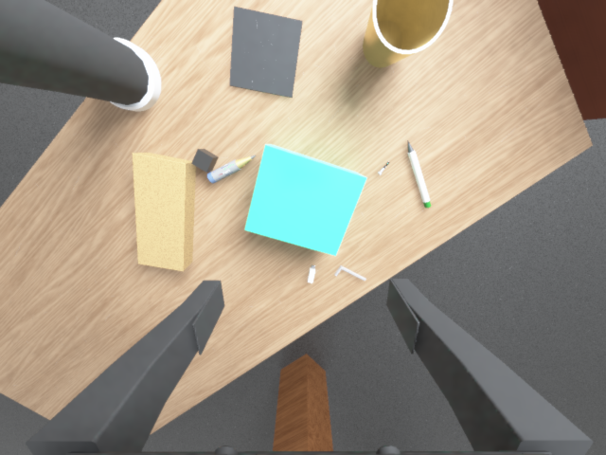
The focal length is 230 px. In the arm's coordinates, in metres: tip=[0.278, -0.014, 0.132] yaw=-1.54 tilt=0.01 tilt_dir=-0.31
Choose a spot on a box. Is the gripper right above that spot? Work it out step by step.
Box: pixel (303, 200)
Where the gripper would land: (304, 200)
Error right in the image ≈ -0.001 m
Error up in the image ≈ 0.000 m
Image right, in the arm's axes = (cos(yaw), sin(yaw)) = (cos(-1.54), sin(-1.54)) = (0.031, -1.000)
Image up, in the arm's axes = (-sin(yaw), cos(yaw)) = (1.000, 0.031)
Move = error right × image right + error up × image up = -0.001 × (0.031, -1.000) + 0.000 × (1.000, 0.031) = (0.000, 0.001) m
Target = tip + move = (0.278, -0.014) + (0.000, 0.001) = (0.278, -0.013) m
Distance to move = √(0.000² + 0.001²) = 0.001 m
Lined up (within 0.02 m)? 0.001 < 0.02, so yes
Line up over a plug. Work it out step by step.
Plug: pixel (311, 274)
Where the gripper would land: (304, 200)
Error right in the image ≈ 0.015 m
Error up in the image ≈ -0.165 m
Image right, in the arm's axes = (cos(yaw), sin(yaw)) = (cos(-1.54), sin(-1.54)) = (0.031, -1.000)
Image up, in the arm's axes = (-sin(yaw), cos(yaw)) = (1.000, 0.031)
Move = error right × image right + error up × image up = 0.015 × (0.031, -1.000) + (-0.165) × (1.000, 0.031) = (-0.165, -0.020) m
Target = tip + move = (0.278, -0.014) + (-0.165, -0.020) = (0.113, -0.034) m
Distance to move = √((-0.165)² + (-0.020)²) = 0.166 m
Lined up before the move (within 0.02 m)? 0.166 ≥ 0.02, so no
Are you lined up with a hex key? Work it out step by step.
Hex key: pixel (349, 272)
Where the gripper would land: (304, 200)
Error right in the image ≈ 0.091 m
Error up in the image ≈ -0.163 m
Image right, in the arm's axes = (cos(yaw), sin(yaw)) = (cos(-1.54), sin(-1.54)) = (0.031, -1.000)
Image up, in the arm's axes = (-sin(yaw), cos(yaw)) = (1.000, 0.031)
Move = error right × image right + error up × image up = 0.091 × (0.031, -1.000) + (-0.163) × (1.000, 0.031) = (-0.160, -0.096) m
Target = tip + move = (0.278, -0.014) + (-0.160, -0.096) = (0.118, -0.110) m
Distance to move = √((-0.160)² + (-0.096)²) = 0.187 m
Lined up (within 0.02 m)? 0.187 ≥ 0.02, so no
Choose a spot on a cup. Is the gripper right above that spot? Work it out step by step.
Cup: pixel (402, 28)
Where the gripper would land: (304, 200)
Error right in the image ≈ 0.140 m
Error up in the image ≈ 0.229 m
Image right, in the arm's axes = (cos(yaw), sin(yaw)) = (cos(-1.54), sin(-1.54)) = (0.031, -1.000)
Image up, in the arm's axes = (-sin(yaw), cos(yaw)) = (1.000, 0.031)
Move = error right × image right + error up × image up = 0.140 × (0.031, -1.000) + 0.229 × (1.000, 0.031) = (0.233, -0.133) m
Target = tip + move = (0.278, -0.014) + (0.233, -0.133) = (0.511, -0.147) m
Distance to move = √(0.233² + (-0.133)²) = 0.268 m
Lined up (within 0.02 m)? 0.268 ≥ 0.02, so no
